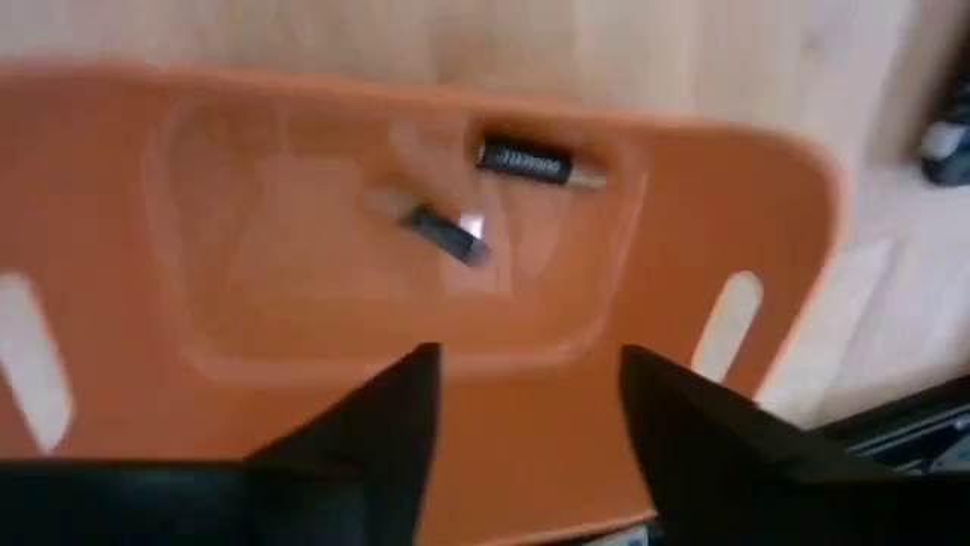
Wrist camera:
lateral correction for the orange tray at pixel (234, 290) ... left
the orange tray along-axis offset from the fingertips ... 6.6 centimeters
